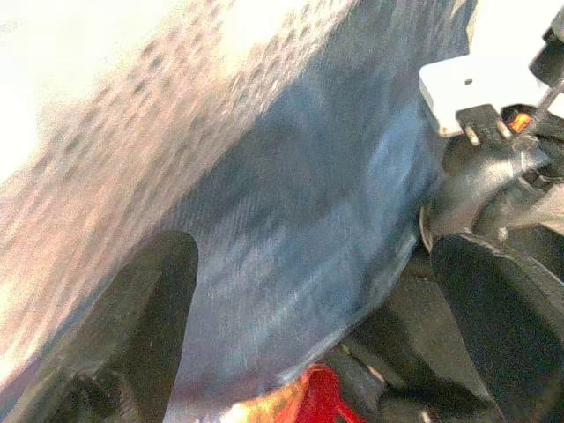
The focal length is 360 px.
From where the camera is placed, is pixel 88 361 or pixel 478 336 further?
pixel 478 336

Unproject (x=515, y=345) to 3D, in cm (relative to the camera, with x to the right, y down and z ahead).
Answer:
(4.5, 2.6, 7.0)

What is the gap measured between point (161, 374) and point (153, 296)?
0.017 meters

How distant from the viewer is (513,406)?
0.070 metres

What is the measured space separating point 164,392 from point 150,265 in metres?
0.026

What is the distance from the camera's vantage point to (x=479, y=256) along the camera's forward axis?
0.084 m

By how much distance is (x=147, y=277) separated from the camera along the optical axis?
7.1 centimetres

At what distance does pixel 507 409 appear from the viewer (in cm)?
7.1

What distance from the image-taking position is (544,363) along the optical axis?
0.063 metres

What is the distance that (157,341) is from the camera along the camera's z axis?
0.069 m

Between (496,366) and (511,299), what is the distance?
15mm

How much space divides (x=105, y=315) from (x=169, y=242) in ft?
0.089

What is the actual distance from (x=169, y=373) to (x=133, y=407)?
0.017 metres

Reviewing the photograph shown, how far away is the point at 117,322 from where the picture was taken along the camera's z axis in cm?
6.1

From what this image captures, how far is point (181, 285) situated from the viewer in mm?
86

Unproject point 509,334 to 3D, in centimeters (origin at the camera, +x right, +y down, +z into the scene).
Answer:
(4.5, 2.5, 7.2)

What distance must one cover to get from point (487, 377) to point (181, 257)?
0.242 feet

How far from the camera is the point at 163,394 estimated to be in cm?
7.4

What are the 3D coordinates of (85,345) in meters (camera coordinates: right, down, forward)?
(-0.032, 0.022, 0.057)
